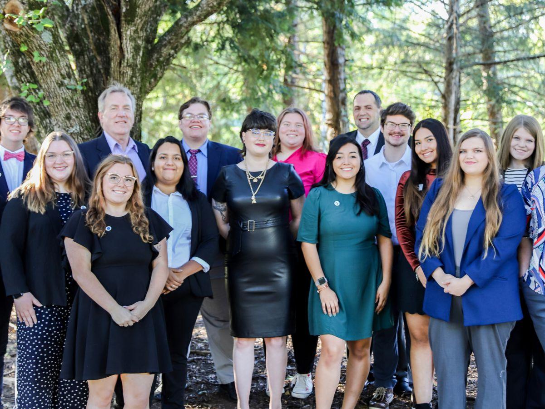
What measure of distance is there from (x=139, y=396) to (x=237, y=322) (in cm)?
84

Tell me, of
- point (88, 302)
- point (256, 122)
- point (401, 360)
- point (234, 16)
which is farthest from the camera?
point (234, 16)

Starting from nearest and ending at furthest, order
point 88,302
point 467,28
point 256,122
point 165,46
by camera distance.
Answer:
point 88,302, point 256,122, point 165,46, point 467,28

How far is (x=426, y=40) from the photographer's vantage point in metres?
13.1

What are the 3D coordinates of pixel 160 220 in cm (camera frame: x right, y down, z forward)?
(-71, 10, 372)

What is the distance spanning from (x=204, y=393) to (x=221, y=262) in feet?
3.73

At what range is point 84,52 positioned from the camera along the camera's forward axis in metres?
6.24

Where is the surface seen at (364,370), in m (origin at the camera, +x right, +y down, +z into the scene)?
(0.65, 1.16, 4.08)

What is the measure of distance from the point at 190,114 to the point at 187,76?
6561 mm

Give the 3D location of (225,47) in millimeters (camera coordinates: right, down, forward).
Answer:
(-677, -2260, 8420)

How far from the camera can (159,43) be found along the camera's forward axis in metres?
6.22

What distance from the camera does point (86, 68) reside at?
620cm

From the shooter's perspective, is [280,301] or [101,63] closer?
[280,301]

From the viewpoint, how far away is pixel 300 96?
15872mm

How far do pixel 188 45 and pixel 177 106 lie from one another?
4.42 metres

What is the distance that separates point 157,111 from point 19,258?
328 inches

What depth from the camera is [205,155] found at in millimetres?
4862

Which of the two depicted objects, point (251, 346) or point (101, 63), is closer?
point (251, 346)

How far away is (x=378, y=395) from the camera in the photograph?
181 inches

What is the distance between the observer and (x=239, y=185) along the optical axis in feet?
13.7

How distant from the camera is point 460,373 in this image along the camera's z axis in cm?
366

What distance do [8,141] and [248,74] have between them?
4.77 metres

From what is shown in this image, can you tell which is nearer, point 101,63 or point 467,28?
point 101,63
